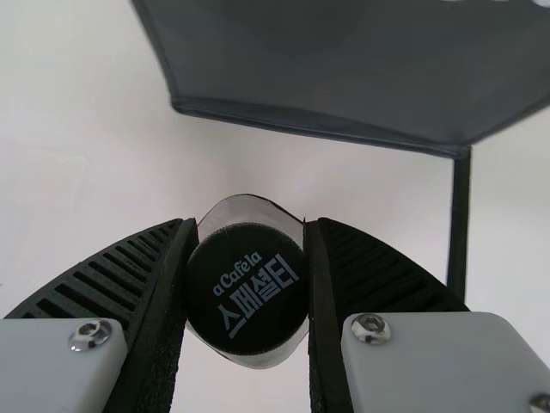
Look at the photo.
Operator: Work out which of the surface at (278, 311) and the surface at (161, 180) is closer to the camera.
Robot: surface at (278, 311)
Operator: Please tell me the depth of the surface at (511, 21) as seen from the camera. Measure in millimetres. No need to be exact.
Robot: 165
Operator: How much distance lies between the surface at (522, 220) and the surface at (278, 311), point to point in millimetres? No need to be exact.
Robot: 342
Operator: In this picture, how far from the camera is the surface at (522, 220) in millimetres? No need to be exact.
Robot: 332
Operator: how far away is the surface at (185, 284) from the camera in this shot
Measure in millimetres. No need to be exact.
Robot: 96
